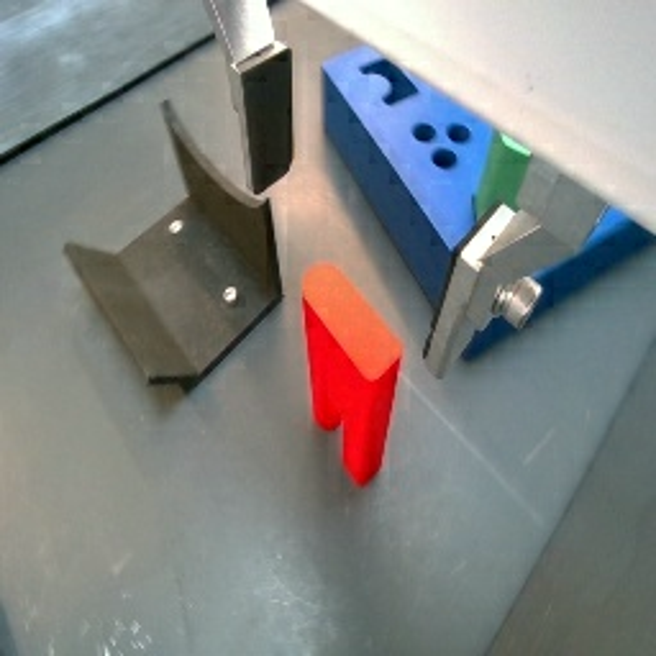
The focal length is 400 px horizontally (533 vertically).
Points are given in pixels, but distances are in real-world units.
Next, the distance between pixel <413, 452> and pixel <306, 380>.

7.9 cm

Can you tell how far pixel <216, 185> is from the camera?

28.5 cm

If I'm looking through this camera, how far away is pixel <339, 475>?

24.7 cm

